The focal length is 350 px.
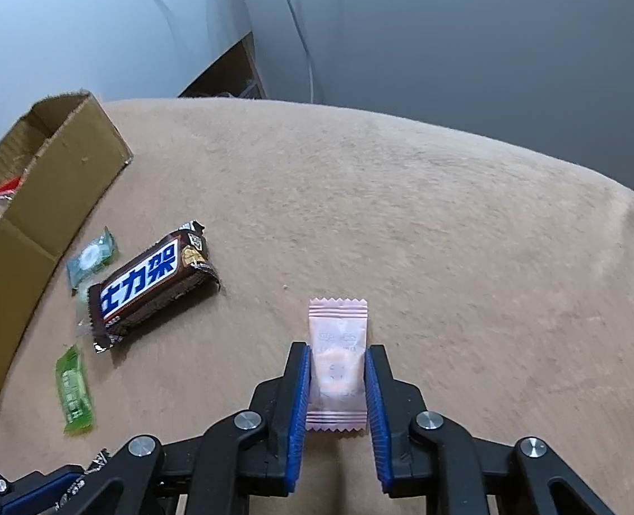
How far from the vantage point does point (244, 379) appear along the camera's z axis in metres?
0.136

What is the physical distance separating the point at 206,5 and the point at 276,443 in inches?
26.27

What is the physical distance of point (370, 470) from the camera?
110 millimetres

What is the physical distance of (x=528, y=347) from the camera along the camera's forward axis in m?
0.120

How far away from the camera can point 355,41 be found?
0.539m

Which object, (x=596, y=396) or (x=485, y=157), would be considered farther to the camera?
(x=485, y=157)

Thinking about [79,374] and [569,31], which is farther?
[569,31]

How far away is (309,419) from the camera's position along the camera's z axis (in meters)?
0.120

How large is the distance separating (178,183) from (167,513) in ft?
0.610

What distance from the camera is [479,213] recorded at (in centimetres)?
15.4

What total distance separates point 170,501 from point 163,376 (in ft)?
0.290

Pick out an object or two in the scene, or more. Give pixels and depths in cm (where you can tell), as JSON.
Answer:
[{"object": "open cardboard box", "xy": [9, 260]}, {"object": "brown chocolate bar", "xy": [150, 286], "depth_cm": 14.5}, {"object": "pale pink candy packet", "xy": [337, 361], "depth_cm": 12.6}, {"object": "teal candy", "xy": [92, 263], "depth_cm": 18.0}, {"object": "green candy", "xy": [73, 390], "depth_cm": 14.2}, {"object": "cloth-covered table", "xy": [498, 249], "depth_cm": 14.3}]

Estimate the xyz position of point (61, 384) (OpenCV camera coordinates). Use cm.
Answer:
(-14.5, 6.9, 14.6)

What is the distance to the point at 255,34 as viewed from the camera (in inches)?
24.01

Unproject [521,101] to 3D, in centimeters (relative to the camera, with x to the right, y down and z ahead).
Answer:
(34.8, -27.5, 47.6)

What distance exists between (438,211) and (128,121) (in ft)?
0.887

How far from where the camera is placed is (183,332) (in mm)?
152
